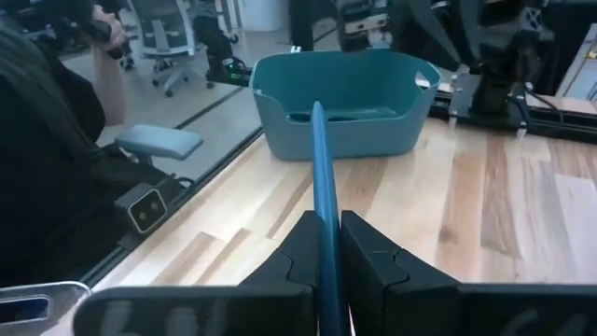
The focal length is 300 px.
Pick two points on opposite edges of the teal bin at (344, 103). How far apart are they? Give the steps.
Physical size ≈ 24.8 cm
Edges: (257, 108), (433, 100)
Size in the image = √((433 - 257)² + (108 - 100)²) = 176 px
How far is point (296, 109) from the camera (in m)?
0.589
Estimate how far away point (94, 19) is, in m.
0.562
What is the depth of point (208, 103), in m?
2.705
